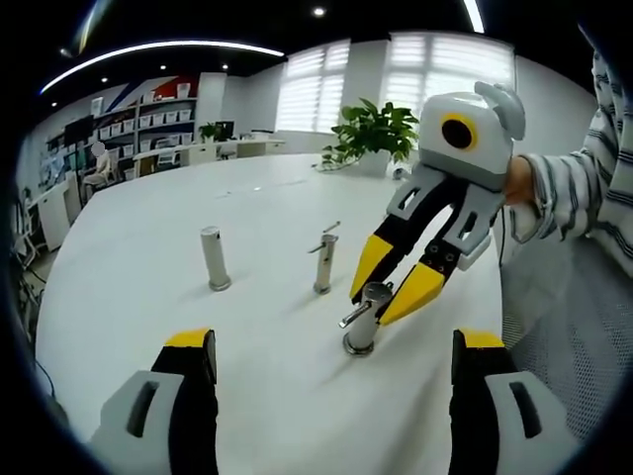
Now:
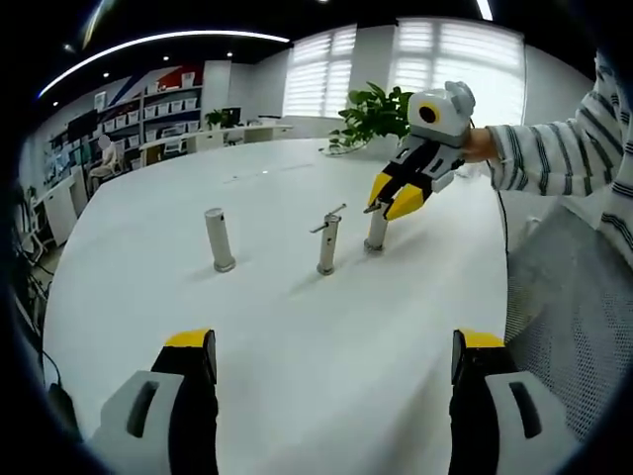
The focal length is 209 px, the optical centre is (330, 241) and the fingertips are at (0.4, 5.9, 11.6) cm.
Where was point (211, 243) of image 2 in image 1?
[207, 261]
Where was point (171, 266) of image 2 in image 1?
[165, 283]
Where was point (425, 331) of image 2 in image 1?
[423, 343]
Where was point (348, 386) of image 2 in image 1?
[348, 401]
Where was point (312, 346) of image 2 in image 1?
[310, 365]
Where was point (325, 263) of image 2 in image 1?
[322, 282]
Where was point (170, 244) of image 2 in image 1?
[164, 260]
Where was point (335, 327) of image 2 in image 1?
[333, 345]
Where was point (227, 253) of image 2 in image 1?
[223, 272]
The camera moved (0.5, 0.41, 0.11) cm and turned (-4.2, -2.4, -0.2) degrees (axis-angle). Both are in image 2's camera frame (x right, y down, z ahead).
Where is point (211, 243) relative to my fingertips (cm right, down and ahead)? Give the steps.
Match in image 1: (207, 261)
Lens distortion: too large to triangulate
Depth ≈ 18.4 cm
Right of the camera ≈ -11.8 cm
Down from the camera ≈ 0.1 cm
From the fingertips = (right, down, depth) - fingertips = (-11.8, 0.1, 18.4) - (0.4, 5.9, 11.6) = (-12.2, -5.8, 6.8) cm
Between the fingers? no
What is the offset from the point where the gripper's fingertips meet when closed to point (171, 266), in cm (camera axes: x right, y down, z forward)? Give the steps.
Match in image 1: (165, 283)
Lens distortion: too large to triangulate
Depth ≈ 19.2 cm
Right of the camera ≈ -18.6 cm
Down from the camera ≈ 2.9 cm
From the fingertips = (right, down, depth) - fingertips = (-18.6, 2.9, 19.2) - (0.4, 5.9, 11.6) = (-19.0, -3.0, 7.6) cm
Between the fingers? no
